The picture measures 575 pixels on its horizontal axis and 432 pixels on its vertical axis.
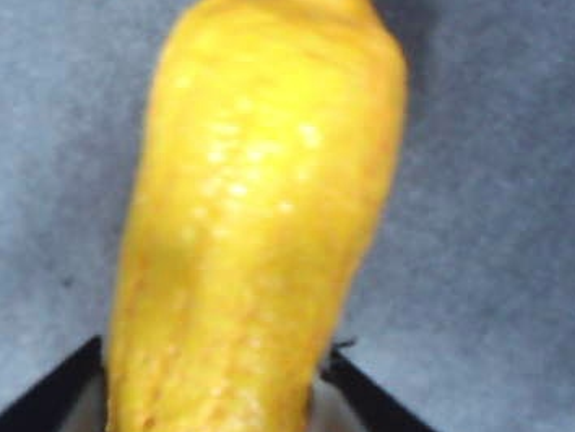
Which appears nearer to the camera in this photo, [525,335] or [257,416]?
[257,416]

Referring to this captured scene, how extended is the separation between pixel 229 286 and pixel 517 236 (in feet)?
0.23

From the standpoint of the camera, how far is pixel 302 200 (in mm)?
101

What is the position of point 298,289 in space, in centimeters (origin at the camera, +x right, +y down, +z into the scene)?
(0.1, 1.1, 10.5)

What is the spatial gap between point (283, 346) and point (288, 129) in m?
0.03

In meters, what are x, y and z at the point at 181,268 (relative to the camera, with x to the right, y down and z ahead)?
(-0.015, 0.008, 0.103)

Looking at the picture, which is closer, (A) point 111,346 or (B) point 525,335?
(A) point 111,346

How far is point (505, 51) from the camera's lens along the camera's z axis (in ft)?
0.47

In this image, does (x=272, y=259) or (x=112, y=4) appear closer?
(x=272, y=259)

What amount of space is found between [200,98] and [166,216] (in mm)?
18

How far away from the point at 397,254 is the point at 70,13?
0.08m

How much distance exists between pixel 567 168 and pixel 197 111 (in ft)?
0.27

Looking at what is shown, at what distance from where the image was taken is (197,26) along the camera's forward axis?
0.340 feet

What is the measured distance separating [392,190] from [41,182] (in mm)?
68

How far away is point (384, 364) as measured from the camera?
15.1cm

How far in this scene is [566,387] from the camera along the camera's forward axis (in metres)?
0.16

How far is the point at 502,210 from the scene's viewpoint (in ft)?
0.48

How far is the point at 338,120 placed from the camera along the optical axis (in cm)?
10.0

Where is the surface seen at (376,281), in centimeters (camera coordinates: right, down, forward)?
(1.7, 1.3, 14.8)

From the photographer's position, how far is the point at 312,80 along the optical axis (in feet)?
0.32

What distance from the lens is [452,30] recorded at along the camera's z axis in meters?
0.14
